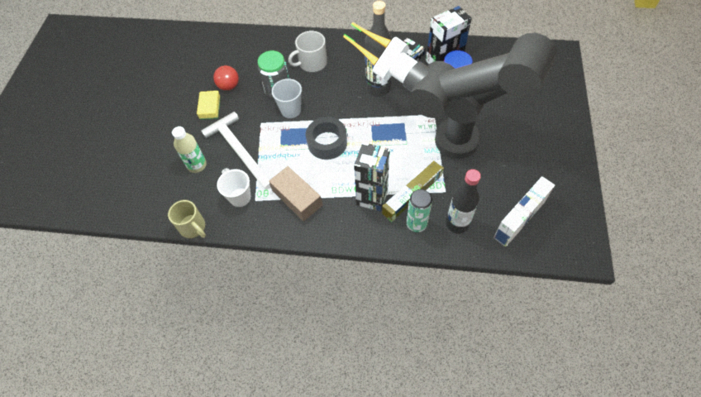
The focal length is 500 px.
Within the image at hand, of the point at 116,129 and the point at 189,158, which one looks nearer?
the point at 189,158

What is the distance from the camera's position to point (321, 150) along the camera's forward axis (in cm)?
135.3

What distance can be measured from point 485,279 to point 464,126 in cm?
105.4

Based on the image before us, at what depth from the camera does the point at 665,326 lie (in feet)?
6.62

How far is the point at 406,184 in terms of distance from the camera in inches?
50.86

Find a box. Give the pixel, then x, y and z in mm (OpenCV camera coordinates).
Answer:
(296, 193), at (-139, -14, 1280)

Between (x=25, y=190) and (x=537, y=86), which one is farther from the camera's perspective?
(x=25, y=190)

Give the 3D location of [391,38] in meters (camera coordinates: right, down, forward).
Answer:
(0.111, -0.433, 1.345)

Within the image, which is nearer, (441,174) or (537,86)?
(537,86)

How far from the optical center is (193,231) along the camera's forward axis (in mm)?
1266

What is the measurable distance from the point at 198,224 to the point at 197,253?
105.8 centimetres

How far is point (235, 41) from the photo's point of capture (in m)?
1.64

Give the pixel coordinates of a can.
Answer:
(418, 210)

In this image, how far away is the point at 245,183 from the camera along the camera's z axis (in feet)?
4.33

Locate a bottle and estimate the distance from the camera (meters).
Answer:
(377, 50), 1.337 meters

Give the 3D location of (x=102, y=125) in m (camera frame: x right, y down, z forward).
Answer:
(-0.740, -0.219, 1.487)

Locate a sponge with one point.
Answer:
[208,105]

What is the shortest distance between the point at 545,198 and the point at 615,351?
1.12 m

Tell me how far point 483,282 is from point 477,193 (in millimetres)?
1108

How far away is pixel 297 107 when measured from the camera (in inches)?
56.47

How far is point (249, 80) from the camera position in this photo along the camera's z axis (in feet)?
5.09
